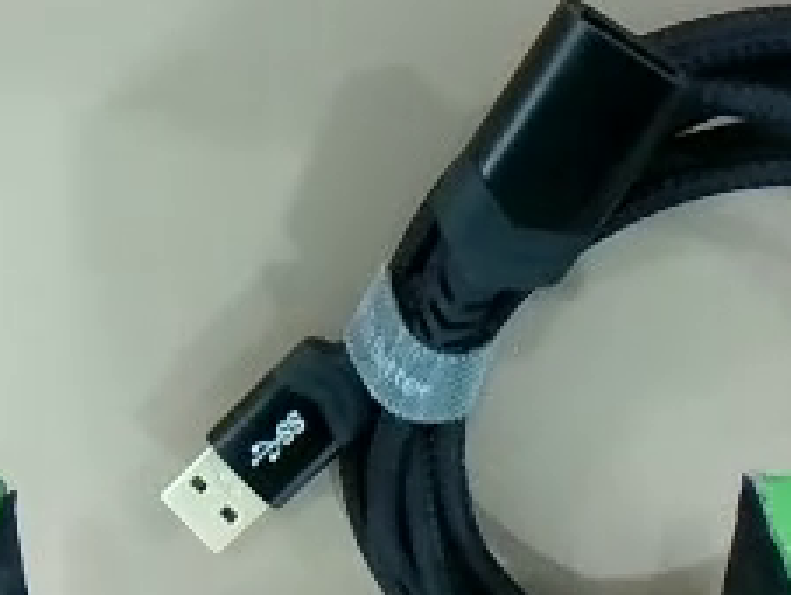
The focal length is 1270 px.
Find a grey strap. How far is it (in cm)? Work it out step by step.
Pixel: (432, 386)
Endpoints: (355, 320), (473, 400)
Apparent span = sqrt((473 - 355)**2 + (400 - 320)**2) = 143 px
Actual span ~ 1.9 cm
Depth = focal length * actual span / apparent span = 1270 * 1.9 / 143 = 16.9 cm
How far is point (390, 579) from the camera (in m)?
0.179
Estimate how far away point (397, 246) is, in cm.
17.0
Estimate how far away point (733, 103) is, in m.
0.144
